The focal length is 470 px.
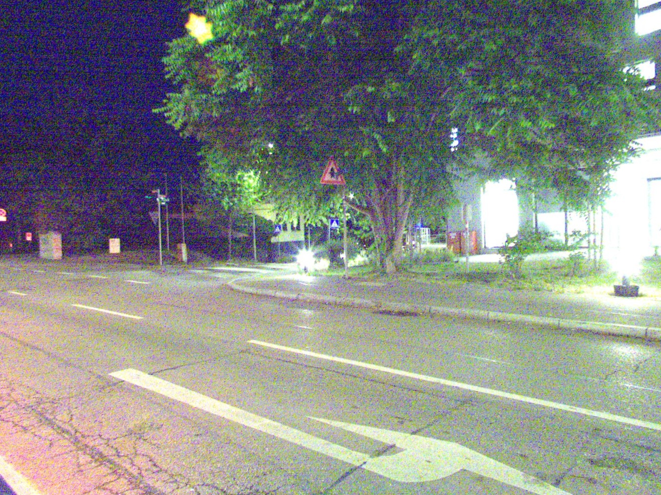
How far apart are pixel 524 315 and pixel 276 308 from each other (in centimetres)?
467

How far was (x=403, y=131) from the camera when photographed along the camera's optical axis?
379 inches

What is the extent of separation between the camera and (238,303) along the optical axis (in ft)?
33.5

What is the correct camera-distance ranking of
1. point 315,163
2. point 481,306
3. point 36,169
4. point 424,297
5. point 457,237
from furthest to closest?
point 36,169 → point 457,237 → point 315,163 → point 424,297 → point 481,306

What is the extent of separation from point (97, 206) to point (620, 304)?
95.9ft

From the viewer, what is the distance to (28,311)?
9758 mm

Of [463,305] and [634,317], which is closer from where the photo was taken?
[634,317]

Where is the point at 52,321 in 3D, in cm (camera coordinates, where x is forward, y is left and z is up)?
(851, 483, -125)

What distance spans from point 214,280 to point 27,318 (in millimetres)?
8521

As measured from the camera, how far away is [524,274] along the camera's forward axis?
38.0ft

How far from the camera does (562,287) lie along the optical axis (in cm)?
952

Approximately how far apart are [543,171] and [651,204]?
8.73 m

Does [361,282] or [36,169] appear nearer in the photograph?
[361,282]

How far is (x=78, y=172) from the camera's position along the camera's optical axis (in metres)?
32.4

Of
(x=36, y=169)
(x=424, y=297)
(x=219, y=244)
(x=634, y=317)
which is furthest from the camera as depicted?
(x=219, y=244)

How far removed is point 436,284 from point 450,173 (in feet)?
8.17

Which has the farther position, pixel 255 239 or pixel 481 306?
pixel 255 239

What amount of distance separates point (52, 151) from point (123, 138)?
5339 millimetres

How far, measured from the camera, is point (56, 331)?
7.52 metres

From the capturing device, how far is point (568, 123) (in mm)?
11325

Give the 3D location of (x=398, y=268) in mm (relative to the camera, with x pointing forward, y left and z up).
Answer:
(13015, -1898, -575)

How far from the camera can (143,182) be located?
32.1 meters

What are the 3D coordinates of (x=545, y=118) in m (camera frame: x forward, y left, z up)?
(7.94, -3.74, 2.17)
